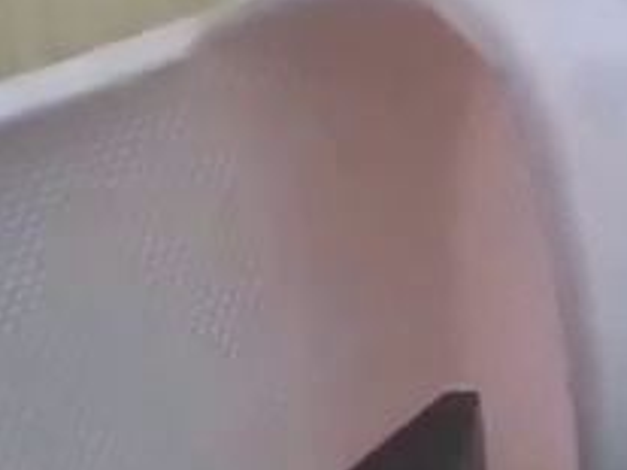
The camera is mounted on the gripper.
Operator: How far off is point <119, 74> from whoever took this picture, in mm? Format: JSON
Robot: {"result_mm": 130}
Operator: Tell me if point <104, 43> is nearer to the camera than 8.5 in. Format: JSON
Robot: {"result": true}
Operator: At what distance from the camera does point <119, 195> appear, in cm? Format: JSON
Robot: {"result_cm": 13.7}
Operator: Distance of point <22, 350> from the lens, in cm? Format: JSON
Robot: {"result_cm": 13.4}
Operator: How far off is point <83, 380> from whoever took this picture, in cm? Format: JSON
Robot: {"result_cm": 13.8}
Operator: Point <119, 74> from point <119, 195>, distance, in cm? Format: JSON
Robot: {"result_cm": 1.6}
